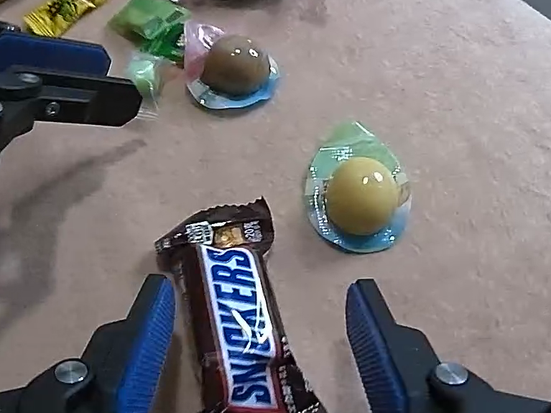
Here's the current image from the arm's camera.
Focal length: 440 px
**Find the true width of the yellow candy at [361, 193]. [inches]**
1.0

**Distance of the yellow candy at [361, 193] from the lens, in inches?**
6.0

